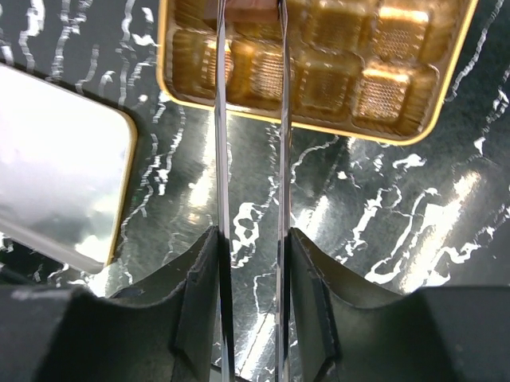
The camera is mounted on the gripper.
To reach the gold square tin @ x=374, y=61, the hand has to go right.
Along where the gripper points, the separation between its tips and the gold square tin @ x=374, y=61 is 13.5 cm.
